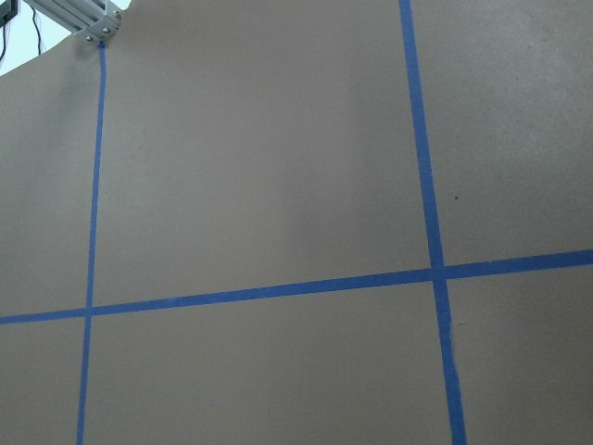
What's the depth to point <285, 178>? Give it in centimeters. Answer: about 41.2 cm
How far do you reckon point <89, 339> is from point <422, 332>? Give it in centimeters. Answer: about 37.4 cm
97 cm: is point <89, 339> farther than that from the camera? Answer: no
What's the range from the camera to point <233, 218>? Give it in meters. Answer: about 0.430 m
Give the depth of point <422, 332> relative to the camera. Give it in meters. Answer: about 0.327 m
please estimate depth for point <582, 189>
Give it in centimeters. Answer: about 29.8 cm
